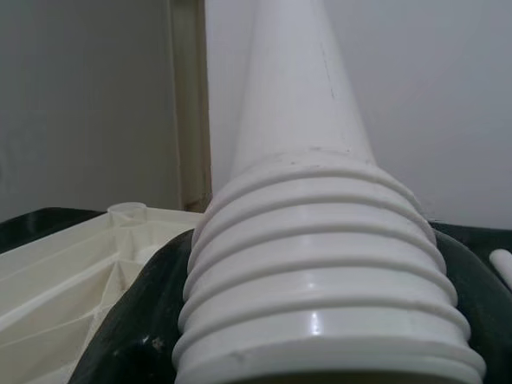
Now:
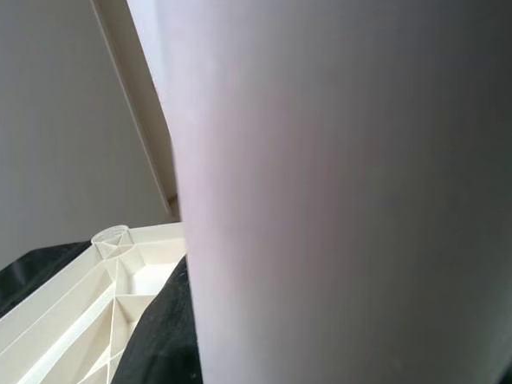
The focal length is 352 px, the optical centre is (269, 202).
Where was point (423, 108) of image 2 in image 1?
out of view
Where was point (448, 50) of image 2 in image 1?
out of view
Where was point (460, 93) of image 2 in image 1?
out of view
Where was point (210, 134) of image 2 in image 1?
out of view
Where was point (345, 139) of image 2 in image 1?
out of view
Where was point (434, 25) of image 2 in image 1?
out of view
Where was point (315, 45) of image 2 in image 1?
out of view
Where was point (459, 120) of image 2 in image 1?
out of view
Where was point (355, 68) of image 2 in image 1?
out of view
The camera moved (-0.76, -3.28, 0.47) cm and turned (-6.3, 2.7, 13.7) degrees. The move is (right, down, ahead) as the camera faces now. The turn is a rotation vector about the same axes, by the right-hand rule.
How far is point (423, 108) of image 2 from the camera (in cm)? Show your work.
Same point in image 1: out of view, so can't triangulate
Depth by eye ≈ 4.4 cm
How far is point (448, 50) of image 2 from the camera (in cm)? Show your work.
Same point in image 1: out of view, so can't triangulate
Depth by eye ≈ 4.2 cm
